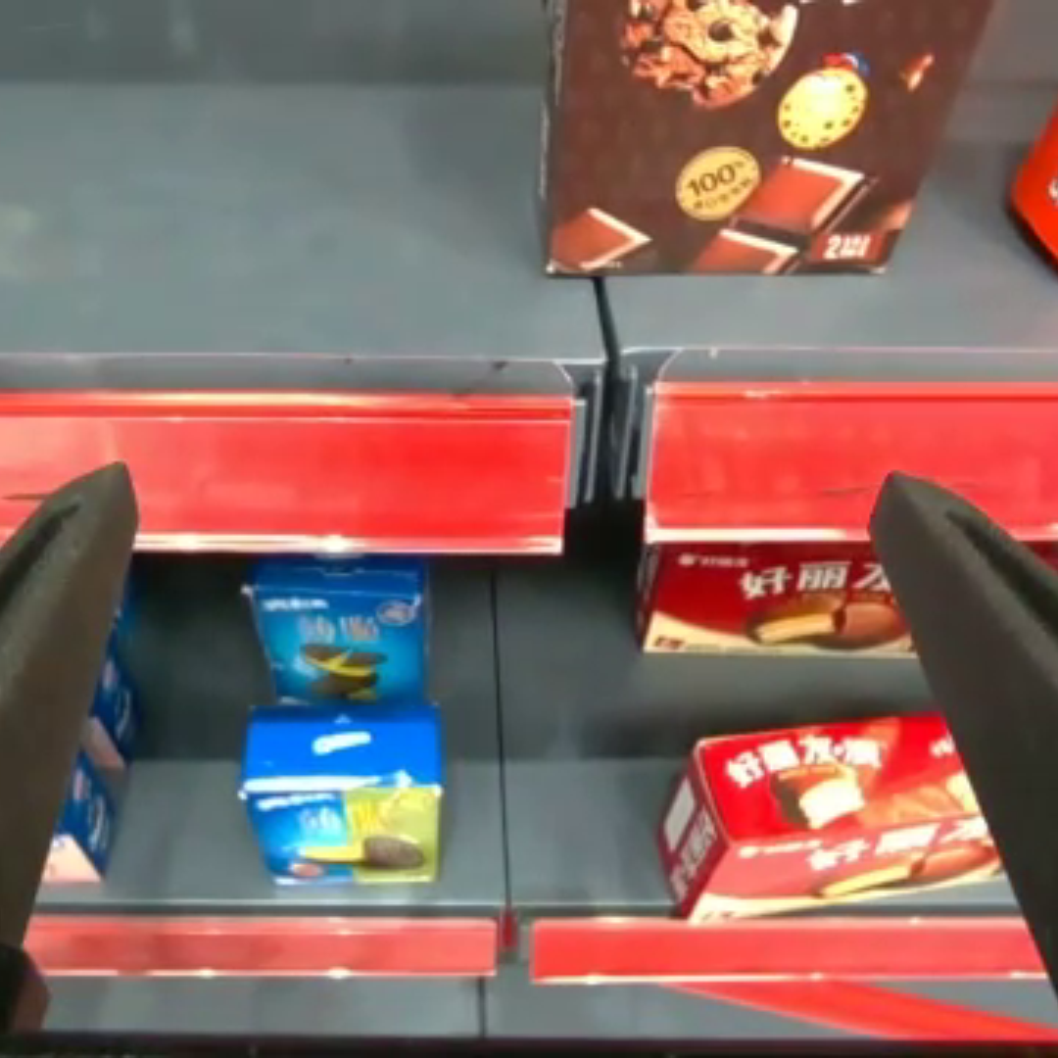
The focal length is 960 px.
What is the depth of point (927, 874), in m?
0.536
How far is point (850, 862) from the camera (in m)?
0.511
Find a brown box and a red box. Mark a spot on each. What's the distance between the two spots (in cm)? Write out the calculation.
Brown box: pixel (745, 113), depth ≈ 21.7 cm
Red box: pixel (821, 812), depth ≈ 48.8 cm
Difference across the image ≈ 26.9 cm
Depth difference = 48.8 − 21.7 = 27.1 cm
Distance = √(difference across the image² + depth difference²) = √(26.9² + 27.1²) = 38.2 cm
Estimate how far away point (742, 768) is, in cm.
50.3
